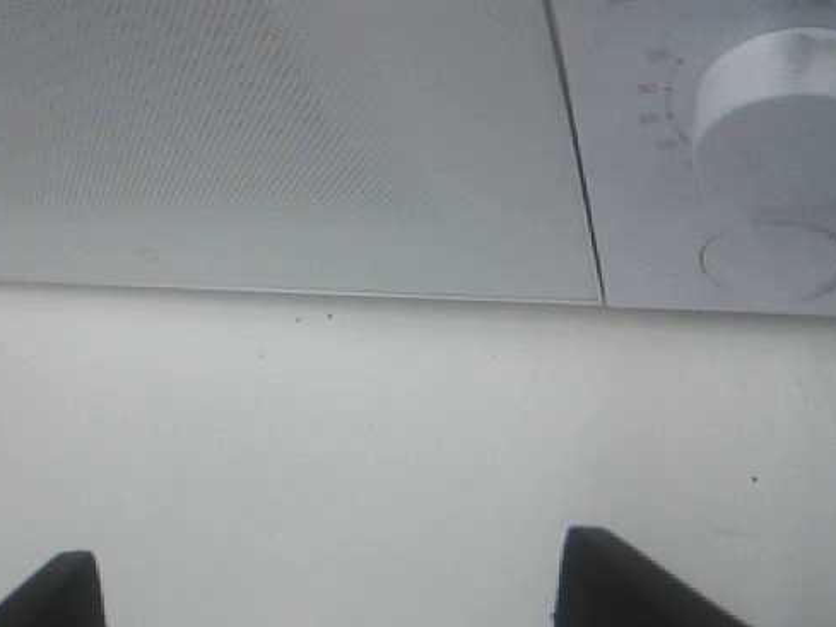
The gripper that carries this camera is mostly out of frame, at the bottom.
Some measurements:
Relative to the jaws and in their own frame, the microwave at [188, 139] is 32 millimeters to the left, 49 millimeters up and 155 millimeters forward.
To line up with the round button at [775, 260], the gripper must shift right.
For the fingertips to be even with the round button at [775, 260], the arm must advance 116 millimeters.
